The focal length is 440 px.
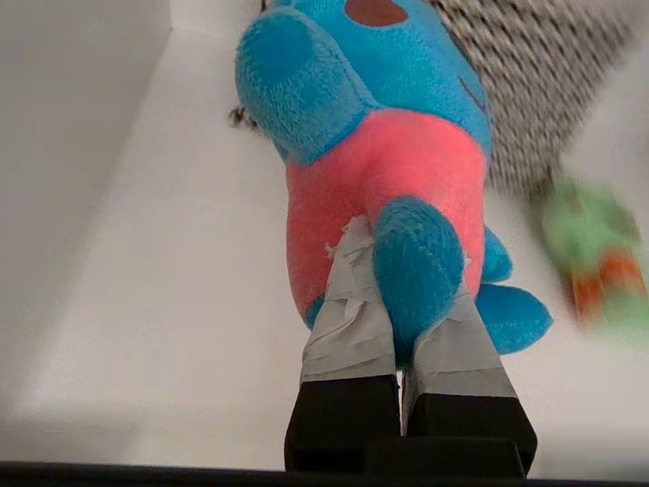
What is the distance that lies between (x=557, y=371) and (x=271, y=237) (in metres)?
0.32

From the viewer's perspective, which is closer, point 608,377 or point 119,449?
point 119,449

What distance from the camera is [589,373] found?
1.432ft

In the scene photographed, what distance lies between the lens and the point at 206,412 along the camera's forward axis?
1.134 feet

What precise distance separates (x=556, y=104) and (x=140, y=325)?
46.8 cm

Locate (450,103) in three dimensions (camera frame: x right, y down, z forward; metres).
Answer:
(0.041, -0.045, 0.140)

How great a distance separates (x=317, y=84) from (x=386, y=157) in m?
0.03

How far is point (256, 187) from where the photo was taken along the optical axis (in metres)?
0.48

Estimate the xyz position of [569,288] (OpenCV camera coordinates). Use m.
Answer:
(0.286, 0.052, 0.495)

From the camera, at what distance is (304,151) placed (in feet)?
0.45

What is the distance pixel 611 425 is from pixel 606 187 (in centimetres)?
36.3

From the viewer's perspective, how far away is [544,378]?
423 mm

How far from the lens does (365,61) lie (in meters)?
0.14

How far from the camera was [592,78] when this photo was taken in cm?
44.8

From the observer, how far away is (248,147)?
20.20 inches

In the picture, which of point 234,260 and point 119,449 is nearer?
point 119,449

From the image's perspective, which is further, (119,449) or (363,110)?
(119,449)
